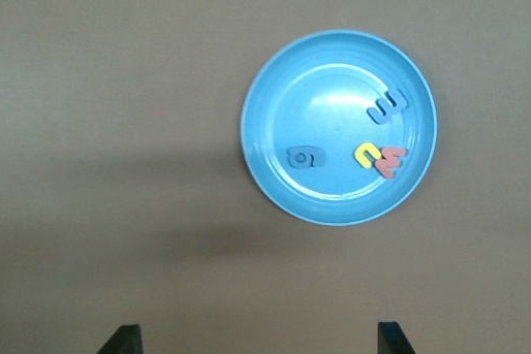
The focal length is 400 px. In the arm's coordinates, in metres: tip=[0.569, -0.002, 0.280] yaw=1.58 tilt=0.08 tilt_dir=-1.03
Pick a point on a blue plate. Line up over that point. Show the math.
Blue plate: pixel (339, 115)
Where the gripper would land: (293, 199)
Offset right in the picture ~ 0.049 m
Offset up in the picture ~ 0.089 m
Picture right, in the arm's axes = (cos(yaw), sin(yaw)) = (cos(1.58), sin(1.58)) = (-0.009, 1.000)
Picture up, in the arm's axes = (-sin(yaw), cos(yaw)) = (-1.000, -0.009)
Move = offset right * picture right + offset up * picture up = 0.049 * (-0.009, 1.000) + 0.089 * (-1.000, -0.009) = (-0.089, 0.048) m
New position = tip + move = (0.569, -0.002) + (-0.089, 0.048) = (0.480, 0.046) m
Distance to move = sqrt((-0.089)**2 + 0.048**2) = 0.101 m
Lined up before moving (within 0.02 m)? 0.101 >= 0.02, so no
